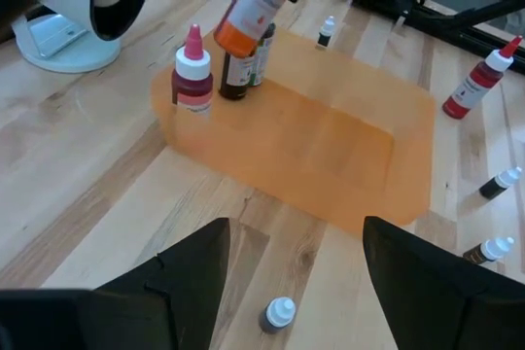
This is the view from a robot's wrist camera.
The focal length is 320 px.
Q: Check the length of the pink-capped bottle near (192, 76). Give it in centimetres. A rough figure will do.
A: 7 centimetres
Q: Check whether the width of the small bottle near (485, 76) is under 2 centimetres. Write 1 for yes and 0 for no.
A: 0
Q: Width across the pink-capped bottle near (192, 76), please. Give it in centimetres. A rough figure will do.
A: 3 centimetres
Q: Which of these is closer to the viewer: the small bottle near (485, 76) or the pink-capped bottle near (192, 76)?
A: The pink-capped bottle
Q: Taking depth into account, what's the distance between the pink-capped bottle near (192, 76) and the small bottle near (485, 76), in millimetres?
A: 385 millimetres
